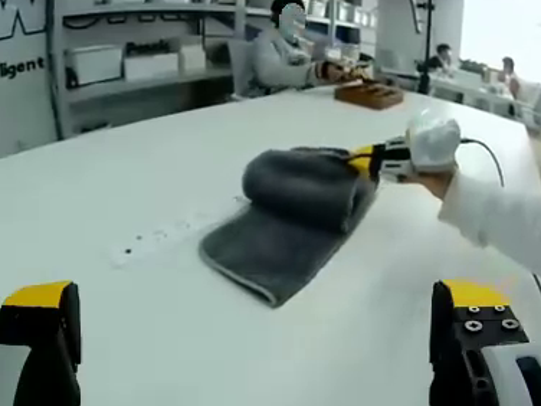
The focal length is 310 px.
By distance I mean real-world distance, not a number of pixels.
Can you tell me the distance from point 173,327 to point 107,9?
6.368ft

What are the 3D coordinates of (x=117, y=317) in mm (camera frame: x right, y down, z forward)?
(-177, 143, 313)

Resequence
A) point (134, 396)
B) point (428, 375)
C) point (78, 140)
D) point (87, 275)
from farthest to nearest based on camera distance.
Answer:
point (78, 140) → point (87, 275) → point (428, 375) → point (134, 396)

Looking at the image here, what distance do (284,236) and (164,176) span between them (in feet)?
1.027

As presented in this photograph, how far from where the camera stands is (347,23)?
3410 mm

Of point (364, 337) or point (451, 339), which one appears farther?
point (364, 337)

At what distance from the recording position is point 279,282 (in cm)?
38.2

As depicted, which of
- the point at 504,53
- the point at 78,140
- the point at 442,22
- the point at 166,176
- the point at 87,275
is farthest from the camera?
the point at 442,22

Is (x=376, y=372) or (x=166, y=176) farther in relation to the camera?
(x=166, y=176)

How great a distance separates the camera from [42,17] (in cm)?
150.8

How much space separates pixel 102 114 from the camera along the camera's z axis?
2.229 metres

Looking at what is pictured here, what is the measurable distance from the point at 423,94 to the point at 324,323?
209.6 cm

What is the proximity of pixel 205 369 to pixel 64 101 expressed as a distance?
6.314 ft

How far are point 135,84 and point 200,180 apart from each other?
1661 millimetres

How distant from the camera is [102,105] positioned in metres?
2.199

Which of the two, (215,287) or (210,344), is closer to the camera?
(210,344)

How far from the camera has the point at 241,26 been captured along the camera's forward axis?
2200mm

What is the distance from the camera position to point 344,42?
4.361m

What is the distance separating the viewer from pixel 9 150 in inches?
68.84

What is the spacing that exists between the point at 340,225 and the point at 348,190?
0.180ft

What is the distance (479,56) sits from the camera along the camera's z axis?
4.249 m

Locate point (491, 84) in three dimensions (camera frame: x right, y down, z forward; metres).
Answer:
(2.514, -1.188, 2.568)

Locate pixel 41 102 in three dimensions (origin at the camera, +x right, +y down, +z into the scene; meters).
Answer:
(-1.816, -0.714, 1.814)
